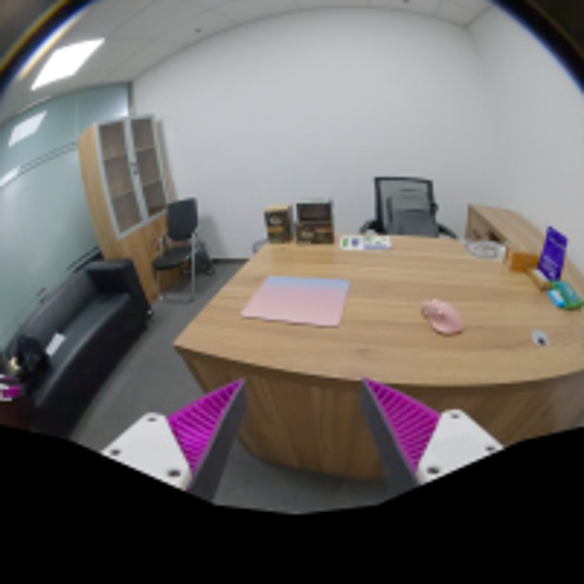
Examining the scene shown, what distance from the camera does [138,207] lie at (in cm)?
197.4

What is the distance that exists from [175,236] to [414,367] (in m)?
2.435

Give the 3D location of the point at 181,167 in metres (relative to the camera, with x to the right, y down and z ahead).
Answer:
(-1.174, -1.306, 2.265)

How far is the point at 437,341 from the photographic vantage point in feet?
1.587

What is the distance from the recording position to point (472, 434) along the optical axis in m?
0.069

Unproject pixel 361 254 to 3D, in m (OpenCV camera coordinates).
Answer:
(0.251, -0.135, 0.885)

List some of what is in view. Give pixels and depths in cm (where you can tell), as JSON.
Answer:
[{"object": "pink mouse mat", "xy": [297, 303], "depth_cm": 67.8}, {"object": "black office chair", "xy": [405, 207], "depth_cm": 143.1}, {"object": "wooden cabinet", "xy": [132, 178], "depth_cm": 182.1}, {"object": "black sofa", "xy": [76, 332]}, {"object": "wooden desk", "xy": [350, 341], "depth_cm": 53.4}]

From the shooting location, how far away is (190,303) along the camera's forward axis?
2.134 m

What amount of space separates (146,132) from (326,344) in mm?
2664

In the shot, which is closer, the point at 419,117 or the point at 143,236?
the point at 419,117

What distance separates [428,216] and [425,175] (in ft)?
1.969

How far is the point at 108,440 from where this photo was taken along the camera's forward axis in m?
0.958

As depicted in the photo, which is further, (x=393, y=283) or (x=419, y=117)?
(x=419, y=117)

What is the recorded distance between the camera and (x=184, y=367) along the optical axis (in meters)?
1.484

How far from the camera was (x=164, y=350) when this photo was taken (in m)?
1.639

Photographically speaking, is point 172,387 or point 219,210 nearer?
point 172,387

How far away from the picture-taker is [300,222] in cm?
97.3

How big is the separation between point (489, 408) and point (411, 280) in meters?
0.441
